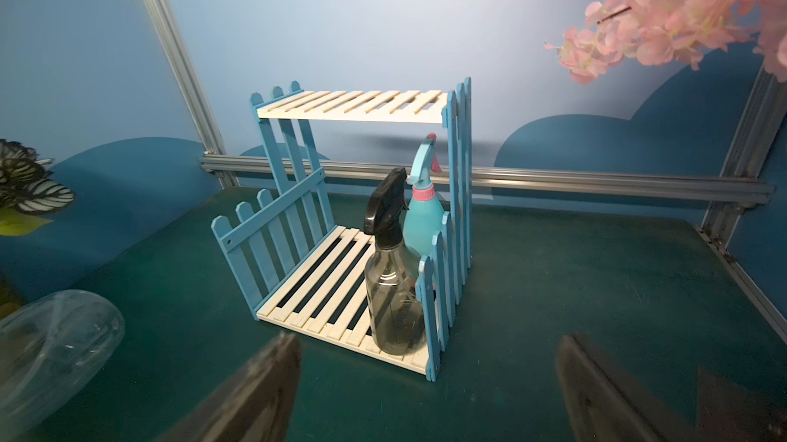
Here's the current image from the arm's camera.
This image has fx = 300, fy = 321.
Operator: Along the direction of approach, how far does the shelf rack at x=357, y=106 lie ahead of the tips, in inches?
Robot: Around 13.3 in to go.
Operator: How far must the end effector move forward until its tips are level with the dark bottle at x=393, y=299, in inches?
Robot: 7.8 in from the fingertips.
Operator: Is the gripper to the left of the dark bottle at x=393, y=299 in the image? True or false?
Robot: false
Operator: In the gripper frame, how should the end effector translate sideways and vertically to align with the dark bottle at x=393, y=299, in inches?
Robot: It's 1.5 in left and 7.1 in down.
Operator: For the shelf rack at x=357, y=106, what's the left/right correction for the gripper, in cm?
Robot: It comes to 9.1 cm left.
